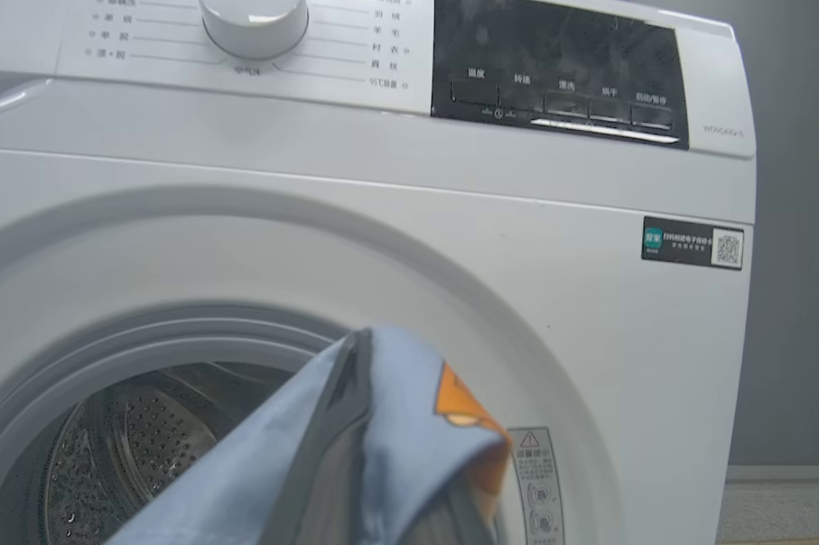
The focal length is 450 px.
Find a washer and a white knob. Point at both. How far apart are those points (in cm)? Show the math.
Washer: pixel (139, 196), depth ≈ 22.1 cm
White knob: pixel (255, 15), depth ≈ 21.5 cm
Offset in the image plane ≈ 10.7 cm
Depth offset = 22.1 − 21.5 = 0.6 cm
Total distance = √(offset in the image plane² + depth offset²) = √(10.7² + 0.6²) = 10.7 cm
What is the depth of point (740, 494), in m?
1.24
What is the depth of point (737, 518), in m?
1.12
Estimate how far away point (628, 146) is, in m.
0.26
